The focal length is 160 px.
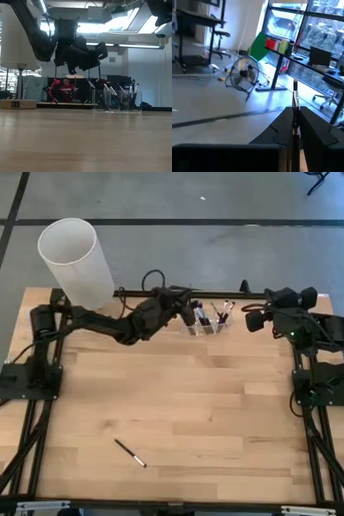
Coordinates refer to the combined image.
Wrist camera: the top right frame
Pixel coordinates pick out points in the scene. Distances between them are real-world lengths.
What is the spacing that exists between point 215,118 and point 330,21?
304.9 cm

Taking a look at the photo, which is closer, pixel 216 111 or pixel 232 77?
pixel 216 111

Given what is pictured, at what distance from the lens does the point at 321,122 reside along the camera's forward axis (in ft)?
0.244

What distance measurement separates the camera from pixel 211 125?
1696mm

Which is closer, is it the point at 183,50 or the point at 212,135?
the point at 212,135

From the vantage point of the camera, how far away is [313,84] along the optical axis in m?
3.378

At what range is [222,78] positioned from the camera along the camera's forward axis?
9.644 ft

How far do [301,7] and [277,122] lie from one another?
433.6 centimetres

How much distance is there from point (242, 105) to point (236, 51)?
9.795 feet

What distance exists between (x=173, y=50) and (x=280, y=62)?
83.74 inches

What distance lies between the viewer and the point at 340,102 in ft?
6.027

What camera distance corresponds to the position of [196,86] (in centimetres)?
246.1

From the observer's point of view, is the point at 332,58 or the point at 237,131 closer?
the point at 237,131

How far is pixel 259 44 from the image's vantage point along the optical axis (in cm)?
430.5

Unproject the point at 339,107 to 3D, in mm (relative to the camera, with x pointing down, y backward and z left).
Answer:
(279, -1852, -1034)

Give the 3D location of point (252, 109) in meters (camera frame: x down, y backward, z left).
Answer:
(0.328, -2.178, 0.063)

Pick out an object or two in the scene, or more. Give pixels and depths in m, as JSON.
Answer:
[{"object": "thin brush", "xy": [295, 103], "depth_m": 0.104}]

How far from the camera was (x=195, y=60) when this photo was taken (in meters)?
2.922
